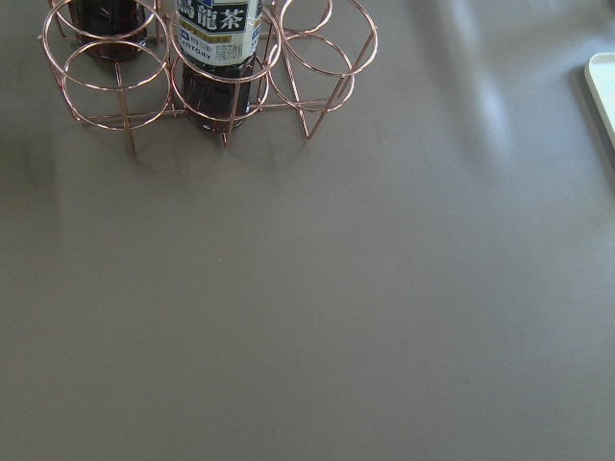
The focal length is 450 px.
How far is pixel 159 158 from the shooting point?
0.43 m

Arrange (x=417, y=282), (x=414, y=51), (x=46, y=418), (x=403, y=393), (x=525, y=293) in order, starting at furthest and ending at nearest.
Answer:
(x=414, y=51), (x=525, y=293), (x=417, y=282), (x=403, y=393), (x=46, y=418)

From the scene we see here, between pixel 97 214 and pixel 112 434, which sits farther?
pixel 97 214

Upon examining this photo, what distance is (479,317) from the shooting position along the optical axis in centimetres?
47.4

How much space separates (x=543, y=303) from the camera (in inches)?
19.71

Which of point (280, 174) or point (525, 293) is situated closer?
point (280, 174)

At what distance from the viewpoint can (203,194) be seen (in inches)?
16.92

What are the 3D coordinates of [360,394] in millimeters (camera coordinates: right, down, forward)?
(50, 151, 419)

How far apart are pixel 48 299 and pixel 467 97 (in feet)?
1.65

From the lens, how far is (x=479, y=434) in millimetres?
440

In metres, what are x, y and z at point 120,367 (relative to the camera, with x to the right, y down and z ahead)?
(-0.156, 0.112, 0.371)

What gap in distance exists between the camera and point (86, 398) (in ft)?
1.18

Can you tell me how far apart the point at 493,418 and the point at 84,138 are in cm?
48.0

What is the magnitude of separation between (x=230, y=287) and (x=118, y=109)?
0.20m

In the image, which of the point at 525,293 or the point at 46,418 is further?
the point at 525,293

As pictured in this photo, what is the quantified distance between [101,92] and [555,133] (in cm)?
53.8

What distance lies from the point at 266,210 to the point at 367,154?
13.4 centimetres

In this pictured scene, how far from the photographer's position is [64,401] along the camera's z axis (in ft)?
1.16

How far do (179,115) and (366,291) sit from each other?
0.26m

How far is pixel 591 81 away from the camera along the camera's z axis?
61.2 cm

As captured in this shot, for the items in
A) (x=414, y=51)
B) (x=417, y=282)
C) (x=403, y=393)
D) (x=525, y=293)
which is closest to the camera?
(x=403, y=393)

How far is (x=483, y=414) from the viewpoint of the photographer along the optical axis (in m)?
0.45

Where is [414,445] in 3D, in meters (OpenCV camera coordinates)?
(0.100, 0.200, 0.420)
